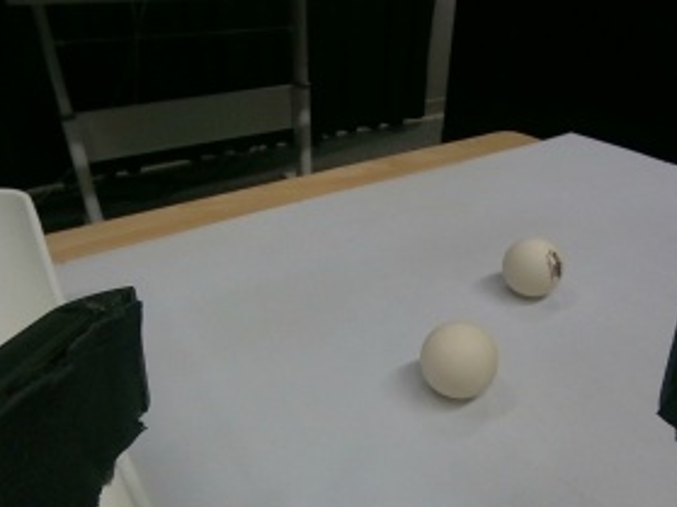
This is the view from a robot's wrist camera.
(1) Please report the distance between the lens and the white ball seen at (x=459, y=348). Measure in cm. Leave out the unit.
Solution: 26.2
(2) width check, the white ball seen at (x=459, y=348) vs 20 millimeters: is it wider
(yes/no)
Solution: Yes
